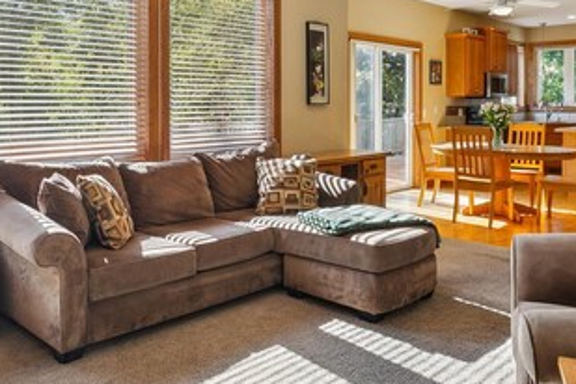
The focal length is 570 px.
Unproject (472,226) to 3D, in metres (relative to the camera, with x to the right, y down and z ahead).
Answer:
(1.75, 0.29, 5.79)

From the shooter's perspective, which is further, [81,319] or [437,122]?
[437,122]

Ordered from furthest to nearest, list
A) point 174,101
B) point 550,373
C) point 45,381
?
1. point 174,101
2. point 45,381
3. point 550,373

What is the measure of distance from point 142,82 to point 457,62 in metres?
5.94

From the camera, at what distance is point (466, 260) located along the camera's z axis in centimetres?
463

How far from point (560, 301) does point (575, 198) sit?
5998 mm

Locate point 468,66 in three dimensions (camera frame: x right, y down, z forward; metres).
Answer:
(2.65, -1.89, 8.57)

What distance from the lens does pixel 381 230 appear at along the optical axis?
3.50 meters

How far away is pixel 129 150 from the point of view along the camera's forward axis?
4036 millimetres

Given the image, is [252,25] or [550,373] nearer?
[550,373]

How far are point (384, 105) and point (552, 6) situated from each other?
3.00 metres

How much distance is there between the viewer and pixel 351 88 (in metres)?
7.14

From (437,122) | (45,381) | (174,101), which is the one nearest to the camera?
(45,381)

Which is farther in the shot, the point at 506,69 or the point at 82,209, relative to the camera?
the point at 506,69

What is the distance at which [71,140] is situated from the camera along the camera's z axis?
12.0 ft

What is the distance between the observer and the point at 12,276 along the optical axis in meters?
3.00

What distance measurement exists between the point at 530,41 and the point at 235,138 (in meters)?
7.90

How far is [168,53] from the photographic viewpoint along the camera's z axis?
4.12 m

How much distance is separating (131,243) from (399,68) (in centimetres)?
573

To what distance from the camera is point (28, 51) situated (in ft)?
11.0

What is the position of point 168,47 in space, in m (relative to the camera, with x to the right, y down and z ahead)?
(-0.90, -1.08, 4.12)

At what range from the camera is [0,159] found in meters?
3.30

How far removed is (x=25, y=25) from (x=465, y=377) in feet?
10.1
